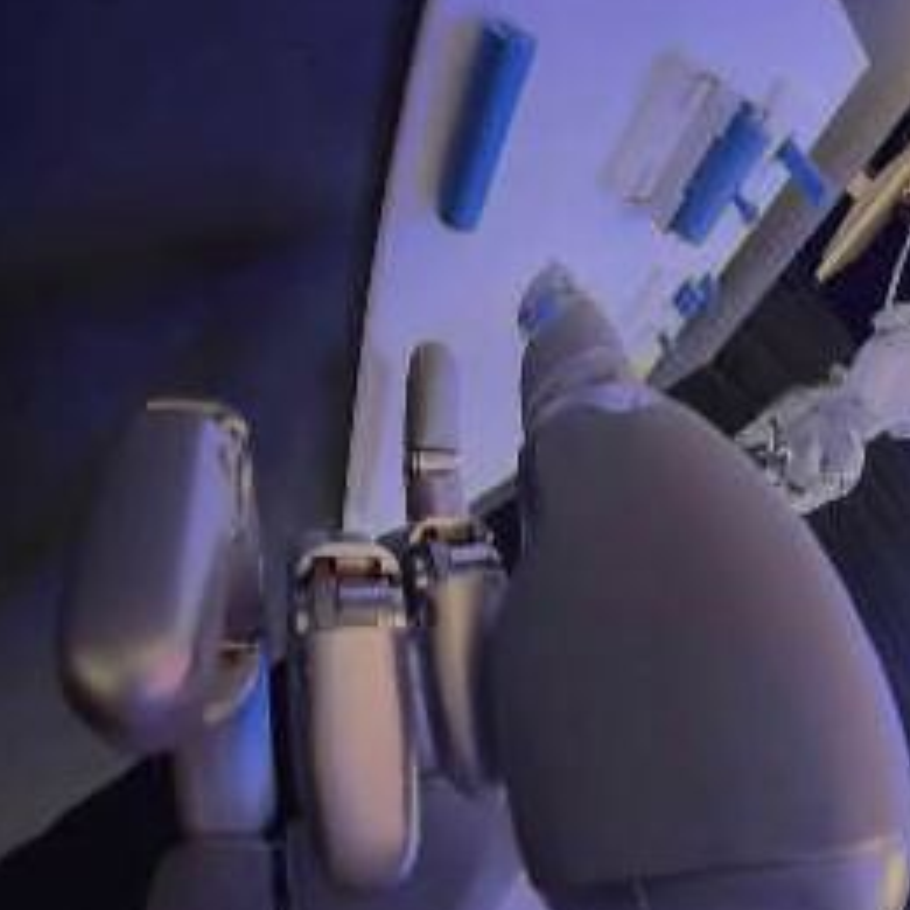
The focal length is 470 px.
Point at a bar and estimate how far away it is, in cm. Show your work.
Pixel: (484, 124)
Endpoints: (453, 229), (511, 27)
Apparent span = √((511 − 453)² + (229 − 27)²) = 210 px
Physical span ≈ 4.8 cm
Distance = focal length × physical span / apparent span = 470 × 4.8 / 210 = 10.7 cm
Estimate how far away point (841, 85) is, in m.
0.265
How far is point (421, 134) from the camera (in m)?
0.114
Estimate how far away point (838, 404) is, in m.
0.400
